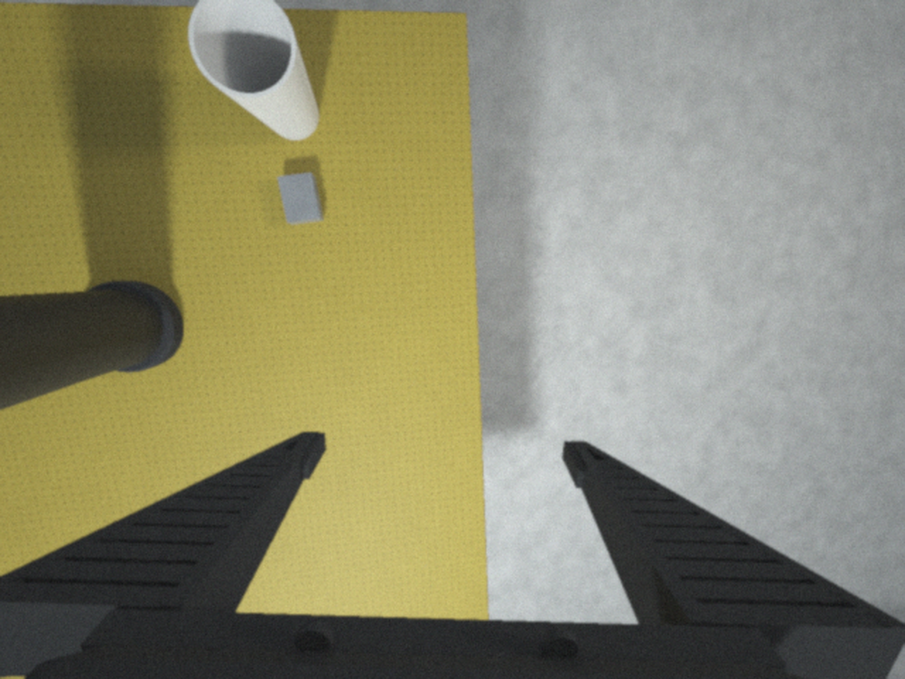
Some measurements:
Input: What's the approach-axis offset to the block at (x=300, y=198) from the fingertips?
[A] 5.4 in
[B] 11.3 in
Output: B
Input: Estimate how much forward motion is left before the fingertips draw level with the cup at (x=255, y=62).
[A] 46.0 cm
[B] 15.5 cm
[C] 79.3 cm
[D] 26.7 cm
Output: D
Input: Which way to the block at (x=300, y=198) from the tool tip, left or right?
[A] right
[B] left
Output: B
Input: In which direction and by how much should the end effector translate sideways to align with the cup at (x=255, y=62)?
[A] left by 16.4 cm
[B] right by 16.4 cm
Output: A
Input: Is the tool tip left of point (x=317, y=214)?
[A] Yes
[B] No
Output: B
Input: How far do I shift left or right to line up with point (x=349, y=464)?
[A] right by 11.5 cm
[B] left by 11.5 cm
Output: B
